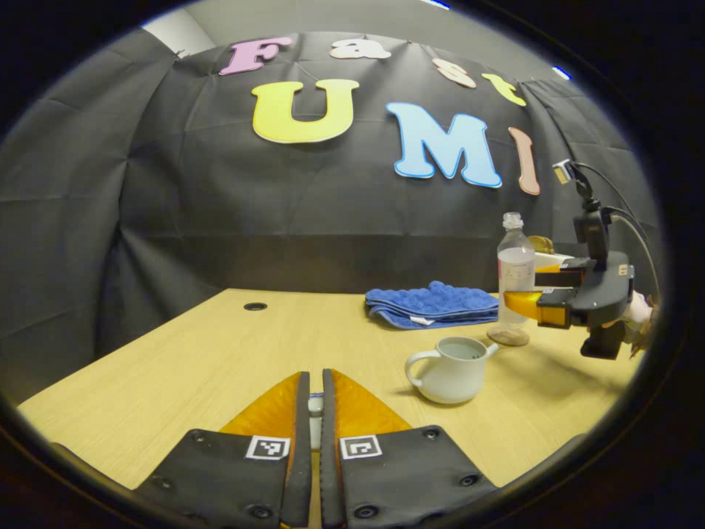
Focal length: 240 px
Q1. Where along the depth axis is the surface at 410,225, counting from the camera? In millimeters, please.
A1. 649 mm.

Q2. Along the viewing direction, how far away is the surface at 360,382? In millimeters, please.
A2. 256 mm.

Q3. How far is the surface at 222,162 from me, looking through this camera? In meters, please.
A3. 0.543 m.

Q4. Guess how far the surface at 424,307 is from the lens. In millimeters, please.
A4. 498 mm.

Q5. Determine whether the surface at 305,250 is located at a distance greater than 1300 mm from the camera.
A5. No.

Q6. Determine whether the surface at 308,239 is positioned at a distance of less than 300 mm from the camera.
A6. No.

